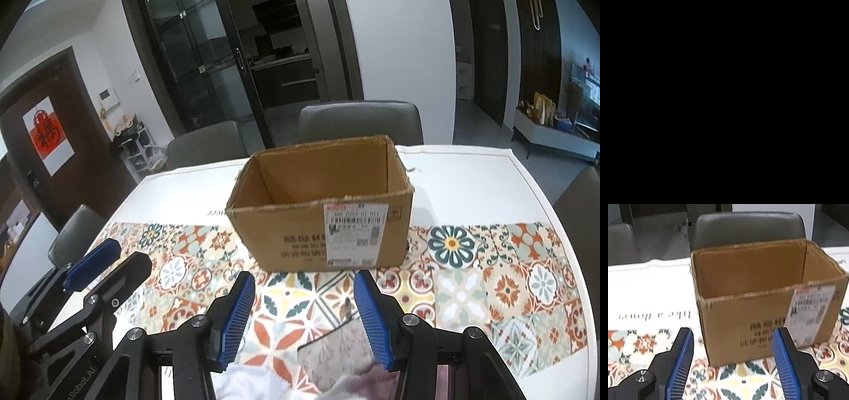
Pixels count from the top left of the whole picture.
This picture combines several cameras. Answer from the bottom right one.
distance camera to the open cardboard box at <765, 309>: 31.1 cm
the spot at <629, 206> z distance from camera: 138.3 cm
the spot at <830, 205> depth: 301.9 cm
distance from camera to the spot at <639, 243>: 249.5 cm
